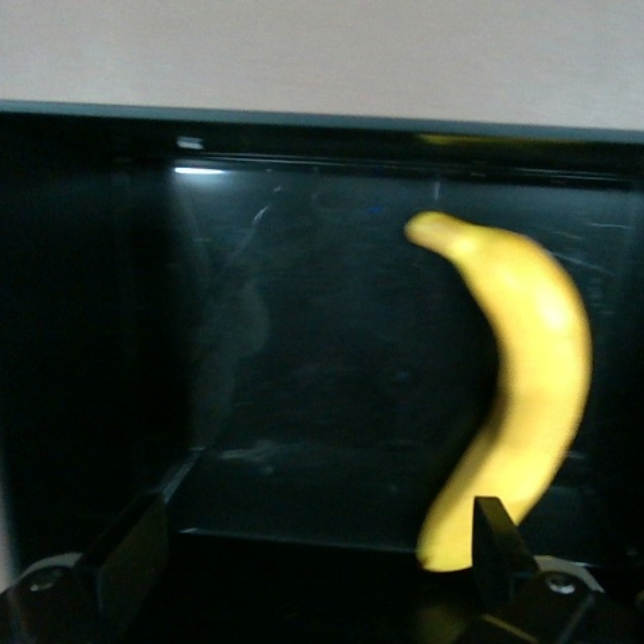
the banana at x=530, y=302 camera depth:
22.6cm.
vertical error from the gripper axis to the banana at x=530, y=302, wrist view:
6.8cm up.
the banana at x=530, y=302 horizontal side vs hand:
Right.
